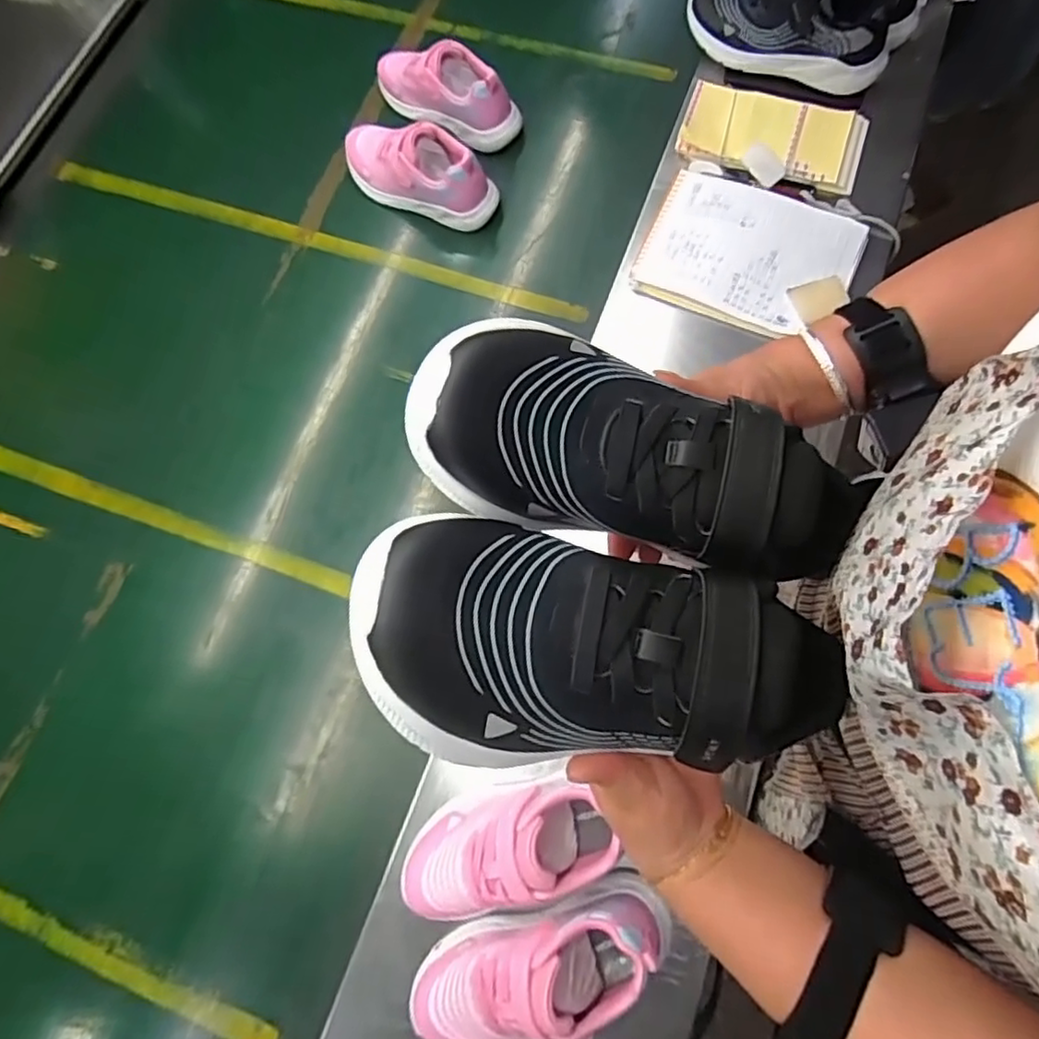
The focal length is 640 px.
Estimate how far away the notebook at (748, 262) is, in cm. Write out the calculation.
Opposite edges: (656, 219), (849, 288)
Physical span across the view ~ 21.5 cm
Span in the image = sqrt((849 - 656)**2 + (288 - 219)**2) = 205 px
Distance from the camera = focal length * physical span / span in the image = 640 * 21.5 / 205 = 67.1 cm
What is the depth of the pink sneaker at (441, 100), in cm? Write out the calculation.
Opposite edges: (378, 59), (522, 126)
Physical span across the view ~ 19.0 cm
Span in the image = sqrt((522 - 378)**2 + (126 - 59)**2) = 159 px
Distance from the camera = focal length * physical span / span in the image = 640 * 19.0 / 159 = 76.5 cm
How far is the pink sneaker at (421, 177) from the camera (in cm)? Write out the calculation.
Opposite edges: (344, 142), (500, 197)
Physical span across the view ~ 18.7 cm
Span in the image = sqrt((500 - 344)**2 + (197 - 142)**2) = 165 px
Distance from the camera = focal length * physical span / span in the image = 640 * 18.7 / 165 = 72.5 cm
